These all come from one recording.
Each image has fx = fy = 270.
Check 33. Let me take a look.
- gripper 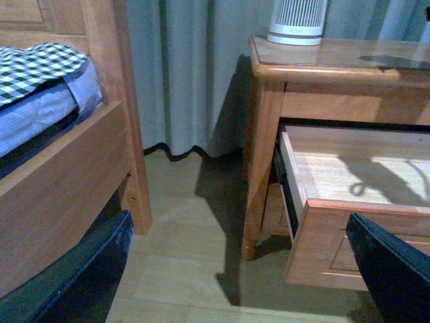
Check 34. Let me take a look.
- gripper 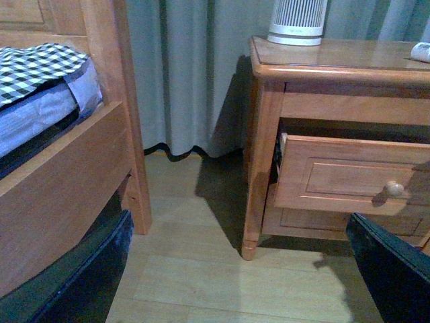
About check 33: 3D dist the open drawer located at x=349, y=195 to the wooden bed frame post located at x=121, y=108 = 445 mm
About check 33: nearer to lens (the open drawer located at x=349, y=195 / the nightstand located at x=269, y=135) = the open drawer
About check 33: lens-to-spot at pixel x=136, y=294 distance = 598 mm
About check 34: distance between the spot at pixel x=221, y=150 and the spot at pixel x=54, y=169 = 735 mm
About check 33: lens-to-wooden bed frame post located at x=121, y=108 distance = 547 mm
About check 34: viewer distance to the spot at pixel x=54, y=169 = 346 mm
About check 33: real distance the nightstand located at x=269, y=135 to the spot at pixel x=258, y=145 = 29 mm
